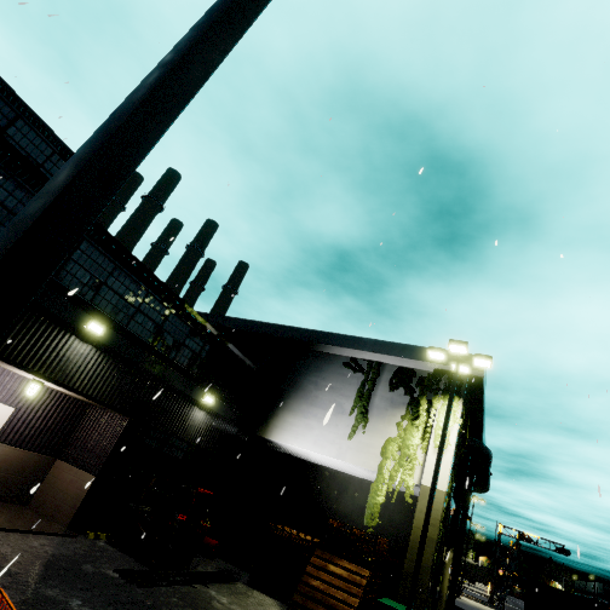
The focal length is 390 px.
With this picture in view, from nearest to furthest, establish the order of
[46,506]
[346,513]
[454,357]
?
[46,506], [454,357], [346,513]

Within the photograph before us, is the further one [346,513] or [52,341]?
[346,513]

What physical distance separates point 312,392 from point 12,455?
1162 centimetres

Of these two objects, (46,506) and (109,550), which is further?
(46,506)

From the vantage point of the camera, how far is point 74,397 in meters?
13.3

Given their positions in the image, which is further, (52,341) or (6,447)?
(6,447)

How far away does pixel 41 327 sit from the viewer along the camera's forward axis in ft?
35.2

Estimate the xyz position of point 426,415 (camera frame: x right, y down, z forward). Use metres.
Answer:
(5.43, 4.94, 16.59)

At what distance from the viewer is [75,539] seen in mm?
11457

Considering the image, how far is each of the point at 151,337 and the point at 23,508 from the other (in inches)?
246

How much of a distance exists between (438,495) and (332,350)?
8.29 metres

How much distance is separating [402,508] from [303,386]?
7701mm

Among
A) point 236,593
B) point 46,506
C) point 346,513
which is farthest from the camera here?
point 346,513

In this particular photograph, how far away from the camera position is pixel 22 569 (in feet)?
26.7

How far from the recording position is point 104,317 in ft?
40.0

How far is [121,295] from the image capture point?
12.8 metres

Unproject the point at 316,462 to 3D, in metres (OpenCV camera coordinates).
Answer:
(0.74, 8.83, 21.24)

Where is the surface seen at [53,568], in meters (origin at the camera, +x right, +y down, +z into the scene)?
(-5.44, 5.80, 8.77)

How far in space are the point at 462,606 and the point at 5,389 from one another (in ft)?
115

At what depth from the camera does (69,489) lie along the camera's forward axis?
12569mm

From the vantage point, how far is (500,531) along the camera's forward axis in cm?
4710

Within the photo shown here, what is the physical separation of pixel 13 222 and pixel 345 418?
17.5 metres

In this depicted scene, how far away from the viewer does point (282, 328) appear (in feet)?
69.1
